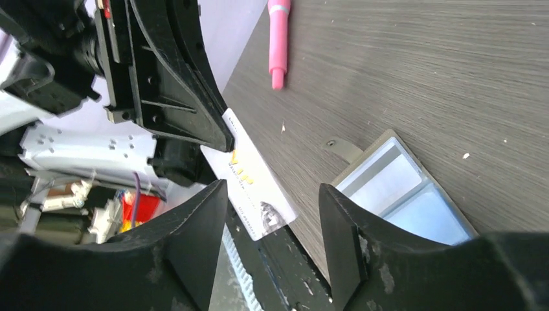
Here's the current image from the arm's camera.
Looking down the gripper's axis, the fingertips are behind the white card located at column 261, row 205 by 0.6 in.
